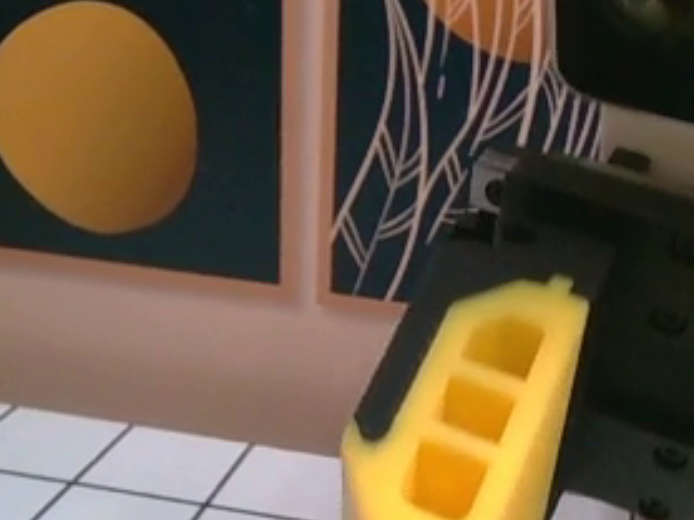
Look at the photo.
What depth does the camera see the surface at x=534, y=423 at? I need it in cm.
13.7 cm
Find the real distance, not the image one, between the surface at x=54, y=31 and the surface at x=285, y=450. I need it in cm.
36.5 cm
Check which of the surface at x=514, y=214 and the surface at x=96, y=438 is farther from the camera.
the surface at x=96, y=438
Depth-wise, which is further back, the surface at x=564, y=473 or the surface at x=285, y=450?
the surface at x=285, y=450
